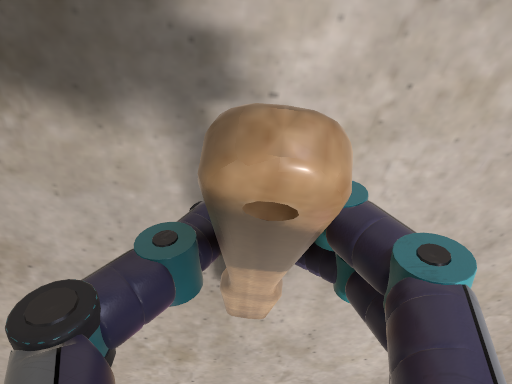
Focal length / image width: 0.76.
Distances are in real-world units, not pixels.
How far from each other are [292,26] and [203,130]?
0.075 m

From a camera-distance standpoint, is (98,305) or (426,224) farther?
(426,224)

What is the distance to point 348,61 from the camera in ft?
0.657

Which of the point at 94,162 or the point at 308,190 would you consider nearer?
the point at 308,190

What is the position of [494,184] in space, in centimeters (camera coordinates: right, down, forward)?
(15.5, -0.5, 25.5)

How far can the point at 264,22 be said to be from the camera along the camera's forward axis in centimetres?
18.7

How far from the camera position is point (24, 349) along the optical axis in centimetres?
7.2

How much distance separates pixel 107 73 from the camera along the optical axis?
0.203m

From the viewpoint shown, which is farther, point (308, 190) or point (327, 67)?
point (327, 67)

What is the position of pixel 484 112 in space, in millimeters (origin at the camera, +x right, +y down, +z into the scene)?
(128, -45, 220)

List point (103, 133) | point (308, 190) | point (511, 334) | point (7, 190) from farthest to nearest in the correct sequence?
point (511, 334) > point (7, 190) > point (103, 133) > point (308, 190)

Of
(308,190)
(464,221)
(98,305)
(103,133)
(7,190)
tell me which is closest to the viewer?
(308,190)

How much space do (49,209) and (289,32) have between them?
0.639 ft

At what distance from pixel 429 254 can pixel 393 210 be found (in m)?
0.205

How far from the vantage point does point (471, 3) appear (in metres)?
0.182

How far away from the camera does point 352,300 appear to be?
0.329ft

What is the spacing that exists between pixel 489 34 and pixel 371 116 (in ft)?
0.219

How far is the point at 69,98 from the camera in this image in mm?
212

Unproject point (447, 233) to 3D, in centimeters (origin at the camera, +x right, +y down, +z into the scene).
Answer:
(13.9, 3.0, 28.5)

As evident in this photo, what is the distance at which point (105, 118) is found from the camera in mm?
220

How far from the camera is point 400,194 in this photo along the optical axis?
10.22 inches

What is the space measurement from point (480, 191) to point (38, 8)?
0.897 feet

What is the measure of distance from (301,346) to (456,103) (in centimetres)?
27.5
